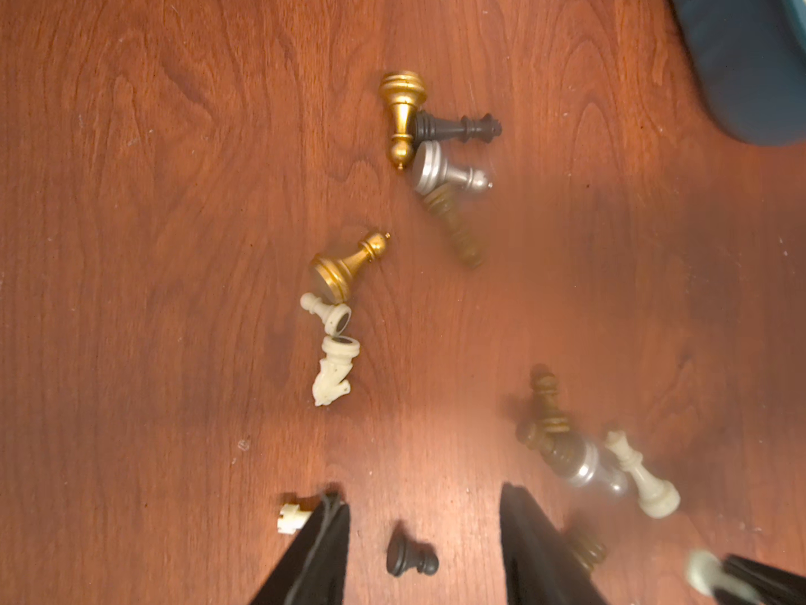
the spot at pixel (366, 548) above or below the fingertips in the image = below
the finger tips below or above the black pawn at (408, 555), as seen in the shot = above
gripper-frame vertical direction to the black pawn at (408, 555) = down
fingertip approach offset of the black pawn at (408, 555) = 1.6 in
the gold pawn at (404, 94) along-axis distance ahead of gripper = 5.9 in
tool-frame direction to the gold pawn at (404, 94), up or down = up
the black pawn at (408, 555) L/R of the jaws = left
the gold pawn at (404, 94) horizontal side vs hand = left
